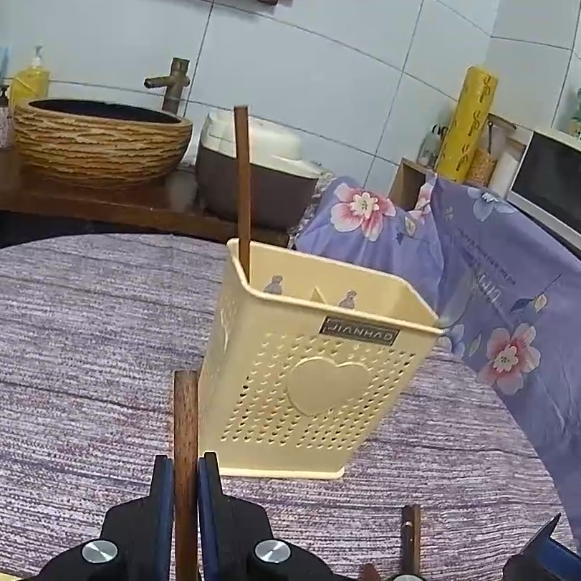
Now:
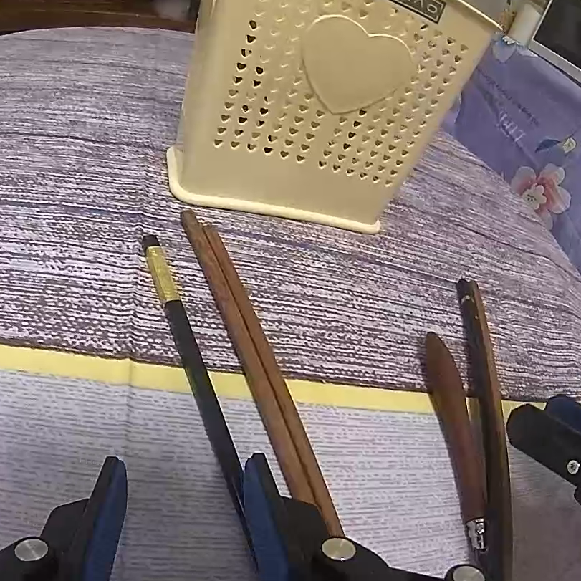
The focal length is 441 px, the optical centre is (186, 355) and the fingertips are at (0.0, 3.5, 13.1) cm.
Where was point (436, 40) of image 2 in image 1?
[390, 356]
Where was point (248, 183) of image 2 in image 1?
[244, 459]
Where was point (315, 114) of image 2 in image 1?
[294, 417]
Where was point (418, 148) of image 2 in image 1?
[373, 420]
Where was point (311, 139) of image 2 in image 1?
[291, 431]
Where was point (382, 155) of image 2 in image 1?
[344, 432]
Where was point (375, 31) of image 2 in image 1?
[342, 362]
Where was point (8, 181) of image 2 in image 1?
[67, 450]
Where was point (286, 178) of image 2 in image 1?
[272, 454]
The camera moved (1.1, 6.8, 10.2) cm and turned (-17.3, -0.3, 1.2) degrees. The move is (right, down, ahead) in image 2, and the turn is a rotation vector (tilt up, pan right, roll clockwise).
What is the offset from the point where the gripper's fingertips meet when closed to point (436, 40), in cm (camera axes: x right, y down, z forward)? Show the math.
Match in image 1: (390, 356)
Lens distortion: too large to triangulate
Depth ≈ 13.9 cm
Right of the camera ≈ 11.6 cm
Down from the camera ≈ -14.6 cm
From the fingertips = (right, down, depth) - fingertips = (11.6, -14.6, 13.9) - (0.0, 3.5, 13.1) = (11.6, -18.1, 0.8) cm
Would the fingertips close on that exact spot? no
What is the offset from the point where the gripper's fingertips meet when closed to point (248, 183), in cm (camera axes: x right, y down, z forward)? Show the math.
Match in image 1: (244, 459)
Lens distortion: too large to triangulate
Depth ≈ 21.6 cm
Right of the camera ≈ 3.2 cm
Down from the camera ≈ -9.0 cm
From the fingertips = (right, down, depth) - fingertips = (3.2, -9.0, 21.6) - (0.0, 3.5, 13.1) = (3.2, -12.5, 8.5) cm
Would the fingertips close on that exact spot? no
